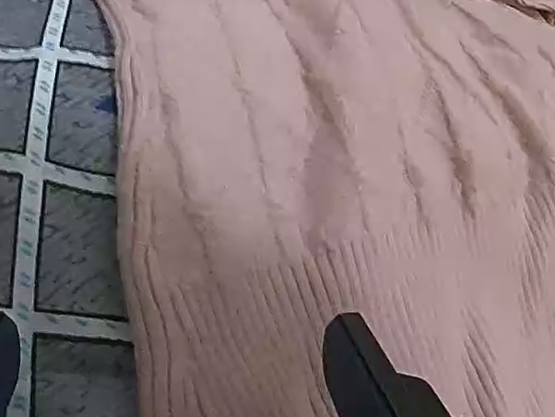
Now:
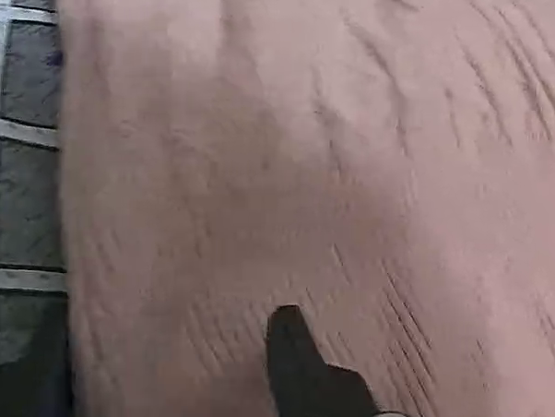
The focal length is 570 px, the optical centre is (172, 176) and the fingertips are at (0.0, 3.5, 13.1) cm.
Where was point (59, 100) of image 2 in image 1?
[106, 145]
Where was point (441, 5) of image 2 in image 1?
[473, 57]
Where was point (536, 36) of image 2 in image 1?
out of view
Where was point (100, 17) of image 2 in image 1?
[149, 63]
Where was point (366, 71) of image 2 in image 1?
[402, 132]
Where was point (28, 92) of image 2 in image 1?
[74, 136]
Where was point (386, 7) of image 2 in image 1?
[423, 65]
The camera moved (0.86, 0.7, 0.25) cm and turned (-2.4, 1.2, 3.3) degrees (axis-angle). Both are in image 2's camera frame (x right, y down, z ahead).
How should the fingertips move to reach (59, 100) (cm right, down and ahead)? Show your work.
Same point in image 1: (106, 145)
Lens distortion: small
With the camera's turn undone = (106, 145) rotated by (2.4, -1.2, -3.3) degrees = (91, 125)
Parallax in x = 91 - 59 = 32 px
Pixels from centre = 91 - 172 = -81 px
Depth = (focal length * move right - pixels from centre * move ahead) / parallax = (570 * 0.86 - (-81) * 0.25) / 32 = (490.2 - (-20.25)) / 32 = 510.45 / 32 = 16.0 cm
Right of the camera = (x - centre x) * depth / focal length = (59 - 172) * 16.0 / 570 = -3.2 cm
Down from the camera = (y - centre y) * depth / focal length = (100 - 176) * 16.0 / 570 = -2.1 cm
Offset = (right, down, depth) - fingertips = (-3.2, -2.1, 16.0) - (0.0, 3.5, 13.1) = (-3.2, -5.6, 2.9) cm
Between the fingers? no
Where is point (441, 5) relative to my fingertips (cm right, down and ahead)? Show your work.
Same point in image 1: (473, 57)
Lens distortion: too large to triangulate
Depth by eye: about 21.5 cm
Right of the camera: about 11.4 cm
Down from the camera: about -7.3 cm
Offset = (right, down, depth) - fingertips = (11.4, -7.3, 21.5) - (0.0, 3.5, 13.1) = (11.4, -10.8, 8.4) cm
Between the fingers? no
